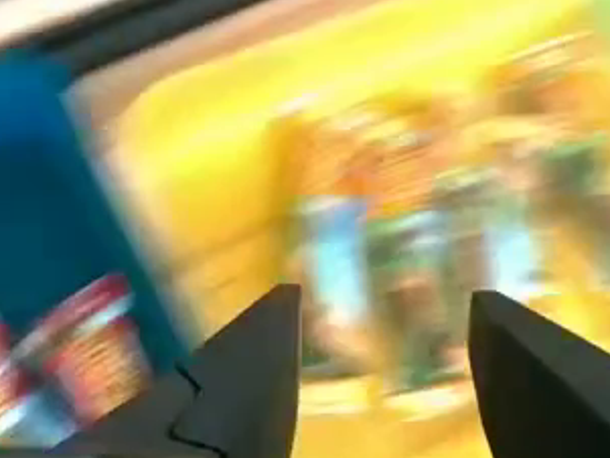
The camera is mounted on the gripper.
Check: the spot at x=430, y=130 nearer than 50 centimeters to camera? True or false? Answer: true
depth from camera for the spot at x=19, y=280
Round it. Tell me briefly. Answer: Somewhere near 27 centimeters.
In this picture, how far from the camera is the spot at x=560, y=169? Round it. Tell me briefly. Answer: Roughly 31 centimeters.
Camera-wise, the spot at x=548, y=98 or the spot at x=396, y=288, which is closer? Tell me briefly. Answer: The spot at x=396, y=288, it seems.
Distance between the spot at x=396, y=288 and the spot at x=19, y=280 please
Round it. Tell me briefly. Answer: About 15 centimeters.
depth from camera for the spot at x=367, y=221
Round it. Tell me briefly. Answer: Around 28 centimeters.
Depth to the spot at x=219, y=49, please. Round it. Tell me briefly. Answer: Close to 30 centimeters.
